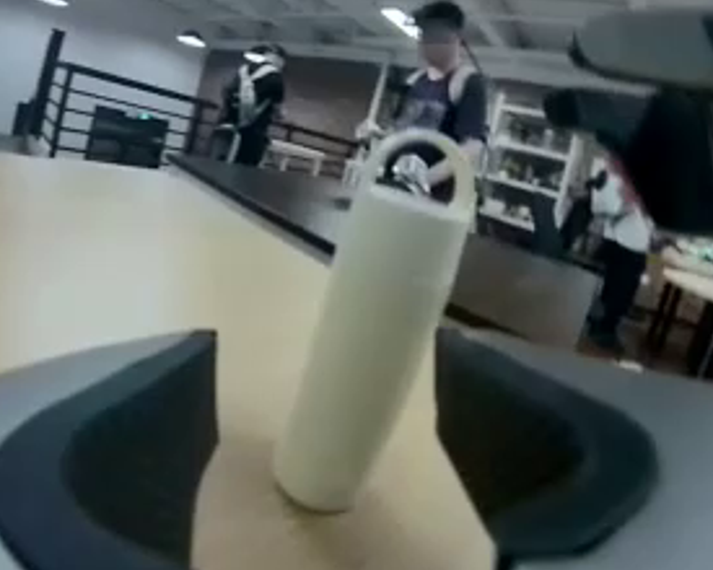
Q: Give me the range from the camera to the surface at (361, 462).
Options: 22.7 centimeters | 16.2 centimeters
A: 22.7 centimeters
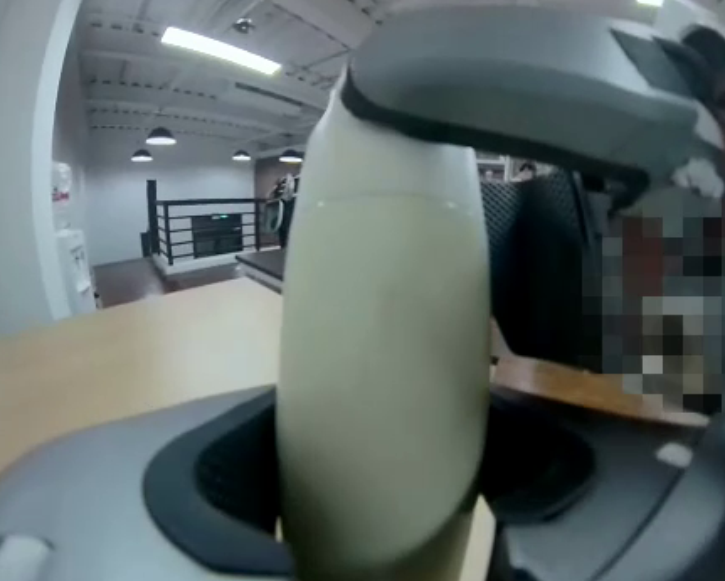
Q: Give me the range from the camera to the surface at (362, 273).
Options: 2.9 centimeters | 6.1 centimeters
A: 6.1 centimeters
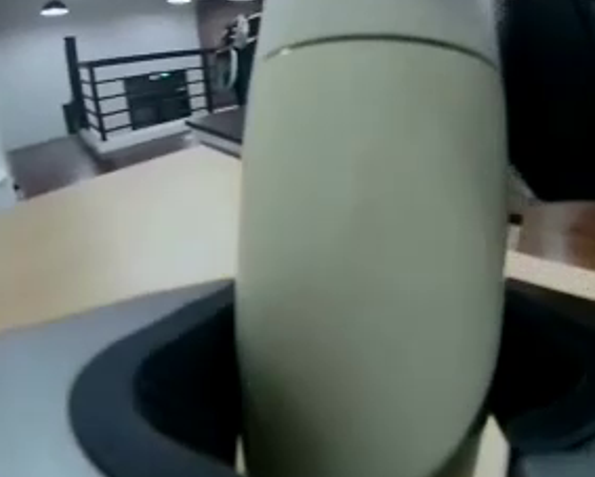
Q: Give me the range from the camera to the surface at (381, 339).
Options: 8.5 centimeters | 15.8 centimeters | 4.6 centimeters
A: 8.5 centimeters
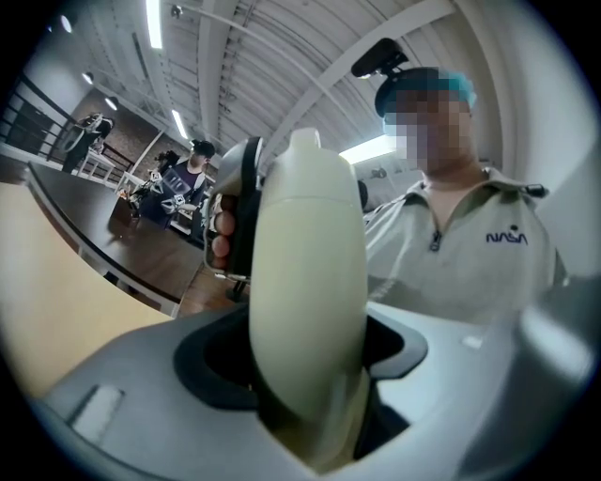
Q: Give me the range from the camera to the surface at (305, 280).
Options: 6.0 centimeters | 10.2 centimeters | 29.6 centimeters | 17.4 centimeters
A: 6.0 centimeters
